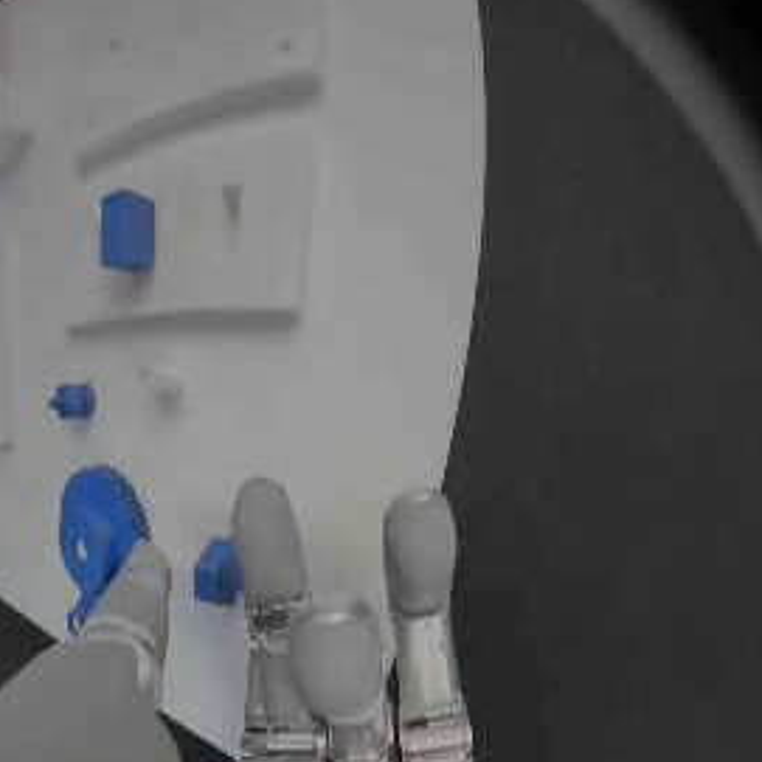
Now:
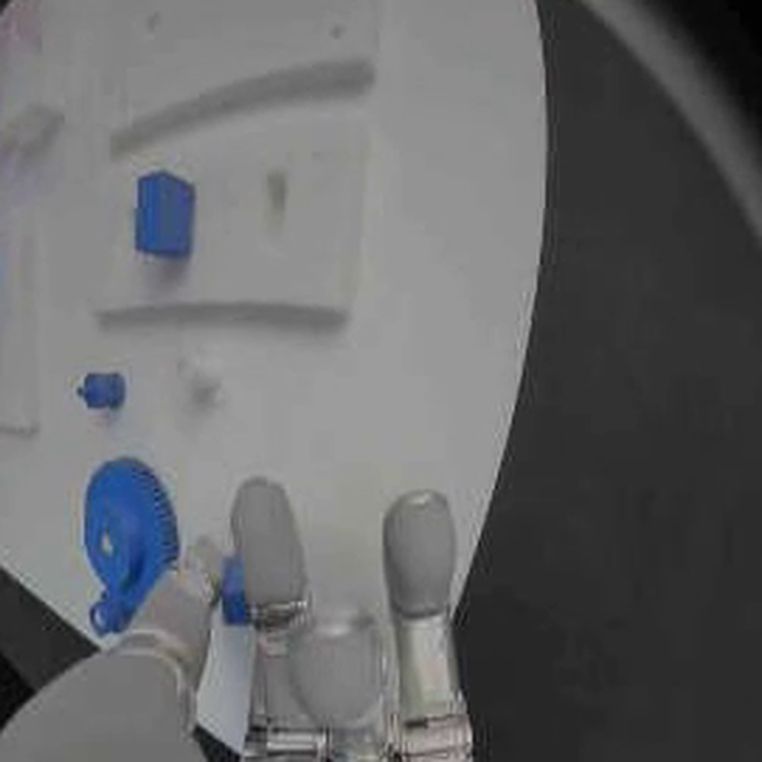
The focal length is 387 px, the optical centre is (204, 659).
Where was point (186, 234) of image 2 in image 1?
[149, 248]
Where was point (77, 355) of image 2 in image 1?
[48, 369]
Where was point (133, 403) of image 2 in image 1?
[103, 412]
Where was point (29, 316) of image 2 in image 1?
[1, 333]
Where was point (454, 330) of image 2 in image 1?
[402, 322]
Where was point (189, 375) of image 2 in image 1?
[155, 382]
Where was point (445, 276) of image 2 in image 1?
[392, 272]
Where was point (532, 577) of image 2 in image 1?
[490, 551]
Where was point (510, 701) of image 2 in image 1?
[477, 674]
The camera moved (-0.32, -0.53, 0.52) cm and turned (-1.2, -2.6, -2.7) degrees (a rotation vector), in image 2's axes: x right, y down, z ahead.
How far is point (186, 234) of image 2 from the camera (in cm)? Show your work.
Same point in image 1: (149, 248)
Lens distortion: too large to triangulate
Depth by eye ≈ 10.2 cm
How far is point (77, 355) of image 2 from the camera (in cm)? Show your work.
Same point in image 1: (48, 369)
Lens distortion: too large to triangulate
Depth by eye ≈ 16.9 cm
